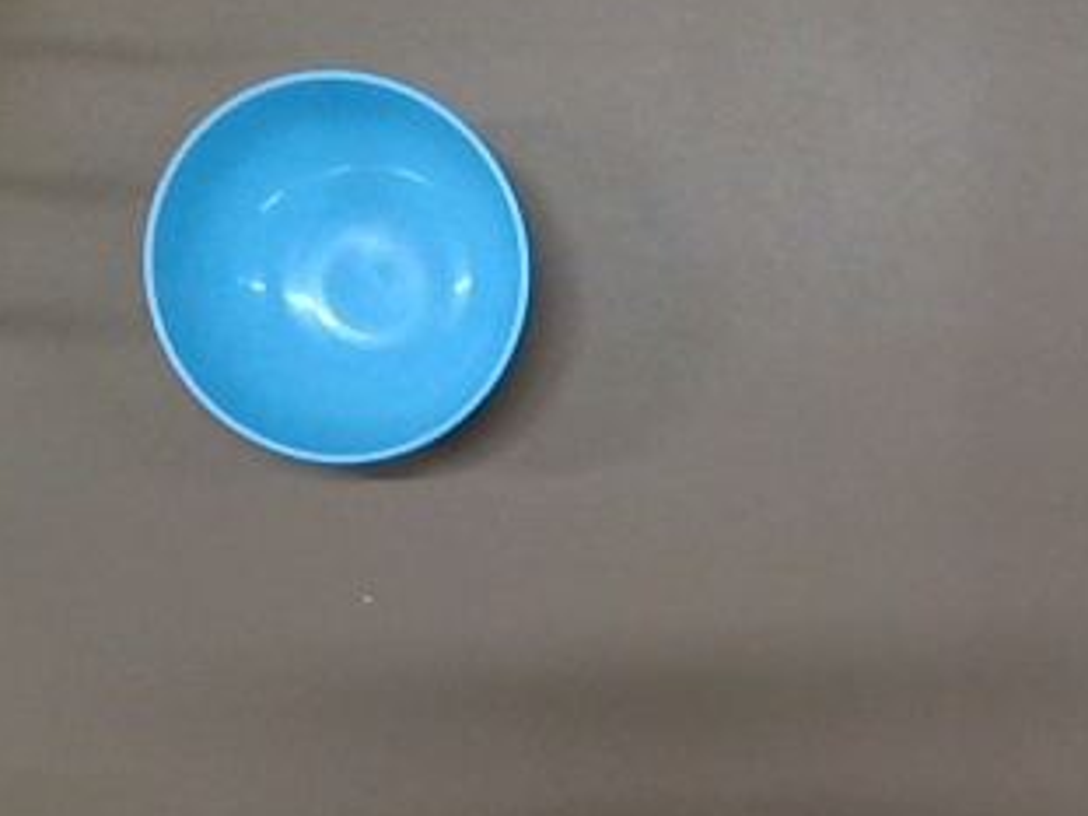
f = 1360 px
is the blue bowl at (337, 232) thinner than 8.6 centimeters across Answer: no
